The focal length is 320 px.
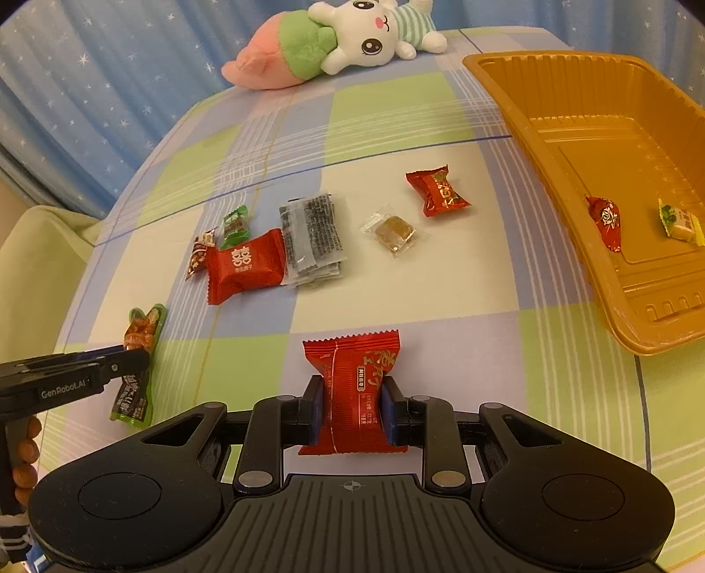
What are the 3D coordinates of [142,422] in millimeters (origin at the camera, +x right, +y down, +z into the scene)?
(-160, 90, 207)

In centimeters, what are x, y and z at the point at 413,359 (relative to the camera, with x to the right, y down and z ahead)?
(3.6, 3.1, 18.5)

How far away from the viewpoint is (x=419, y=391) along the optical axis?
17.5 centimetres

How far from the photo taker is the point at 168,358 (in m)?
0.250

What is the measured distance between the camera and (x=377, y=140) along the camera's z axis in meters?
0.298

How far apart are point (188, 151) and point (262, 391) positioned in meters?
0.453

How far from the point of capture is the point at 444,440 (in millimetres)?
71

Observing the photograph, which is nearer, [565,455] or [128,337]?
[565,455]

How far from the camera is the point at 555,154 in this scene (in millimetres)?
217

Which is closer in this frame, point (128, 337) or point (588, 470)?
point (588, 470)

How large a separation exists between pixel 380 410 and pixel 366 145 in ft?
0.867

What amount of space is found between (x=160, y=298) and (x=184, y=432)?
26.3cm

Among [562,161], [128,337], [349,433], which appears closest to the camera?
[349,433]

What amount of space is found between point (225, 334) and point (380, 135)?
0.236m

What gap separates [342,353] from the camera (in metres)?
0.147

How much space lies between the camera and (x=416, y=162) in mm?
265

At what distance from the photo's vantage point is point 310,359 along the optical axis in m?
0.153

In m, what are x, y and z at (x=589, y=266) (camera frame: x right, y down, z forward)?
(0.100, -0.016, 0.112)

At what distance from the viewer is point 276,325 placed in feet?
0.749

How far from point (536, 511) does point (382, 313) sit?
16.7 cm

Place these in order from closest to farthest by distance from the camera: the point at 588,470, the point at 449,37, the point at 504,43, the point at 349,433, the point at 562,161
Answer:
1. the point at 588,470
2. the point at 349,433
3. the point at 562,161
4. the point at 504,43
5. the point at 449,37

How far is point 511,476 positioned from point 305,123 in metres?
0.411
